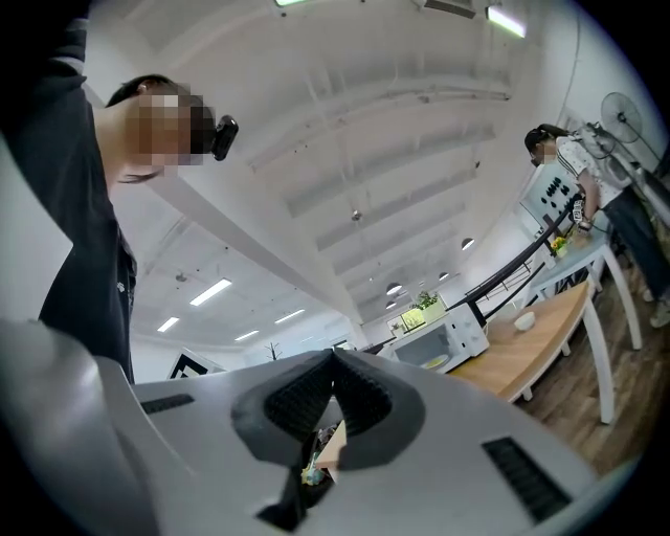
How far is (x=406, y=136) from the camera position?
219.1cm

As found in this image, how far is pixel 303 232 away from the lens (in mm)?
3109

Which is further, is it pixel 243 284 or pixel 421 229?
pixel 421 229

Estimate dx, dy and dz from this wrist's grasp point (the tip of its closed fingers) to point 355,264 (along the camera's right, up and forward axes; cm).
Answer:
(67.6, 29.4, 475.3)

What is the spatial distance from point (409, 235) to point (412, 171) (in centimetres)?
211.0

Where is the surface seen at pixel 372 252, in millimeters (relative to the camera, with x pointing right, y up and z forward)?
(1167, 588, 4711)

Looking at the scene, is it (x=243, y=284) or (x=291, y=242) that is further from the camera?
(x=243, y=284)

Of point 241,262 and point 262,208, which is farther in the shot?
point 241,262

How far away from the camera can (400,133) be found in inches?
83.01

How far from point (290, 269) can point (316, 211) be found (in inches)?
62.72

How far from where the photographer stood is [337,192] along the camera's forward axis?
9.187 feet

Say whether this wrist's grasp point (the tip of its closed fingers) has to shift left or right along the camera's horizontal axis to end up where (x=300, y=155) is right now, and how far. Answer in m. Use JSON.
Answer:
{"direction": "left", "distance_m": 0.464}

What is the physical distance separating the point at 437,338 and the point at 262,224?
1840mm

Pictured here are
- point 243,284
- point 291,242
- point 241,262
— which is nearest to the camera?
point 291,242

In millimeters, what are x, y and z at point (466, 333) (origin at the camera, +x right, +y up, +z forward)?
(609, -282, 574)

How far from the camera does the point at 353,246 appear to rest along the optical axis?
4211 mm

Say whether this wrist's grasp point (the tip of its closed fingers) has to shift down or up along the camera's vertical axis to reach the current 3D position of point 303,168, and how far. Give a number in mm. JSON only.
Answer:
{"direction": "up", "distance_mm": 1649}

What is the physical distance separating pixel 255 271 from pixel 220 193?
8.730 feet

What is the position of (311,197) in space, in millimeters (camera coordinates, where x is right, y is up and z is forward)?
(-410, 1372, 2721)

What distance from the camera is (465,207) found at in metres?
4.394

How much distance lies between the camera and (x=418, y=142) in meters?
2.359

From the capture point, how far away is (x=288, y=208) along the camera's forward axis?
8.973 ft

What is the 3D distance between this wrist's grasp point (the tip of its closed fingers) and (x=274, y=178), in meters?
2.629

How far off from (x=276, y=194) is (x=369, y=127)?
180.2 centimetres

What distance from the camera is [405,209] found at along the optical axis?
3793mm

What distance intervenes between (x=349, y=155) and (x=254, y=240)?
2096 millimetres

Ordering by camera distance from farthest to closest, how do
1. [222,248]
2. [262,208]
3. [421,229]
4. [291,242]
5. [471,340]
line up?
[421,229] > [222,248] > [291,242] > [262,208] > [471,340]
